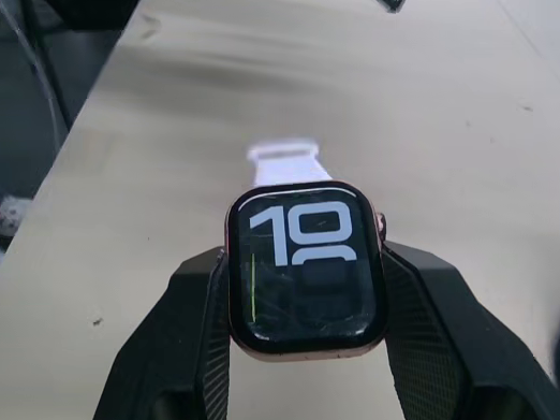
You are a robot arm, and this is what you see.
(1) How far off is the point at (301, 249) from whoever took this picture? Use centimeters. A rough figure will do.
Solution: 9
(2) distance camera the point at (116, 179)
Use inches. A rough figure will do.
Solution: 9
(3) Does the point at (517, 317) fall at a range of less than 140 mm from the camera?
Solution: Nope
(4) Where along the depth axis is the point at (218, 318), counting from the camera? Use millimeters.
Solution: 75
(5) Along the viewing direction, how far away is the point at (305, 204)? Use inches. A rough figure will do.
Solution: 4
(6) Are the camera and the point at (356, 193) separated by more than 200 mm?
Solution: Nope
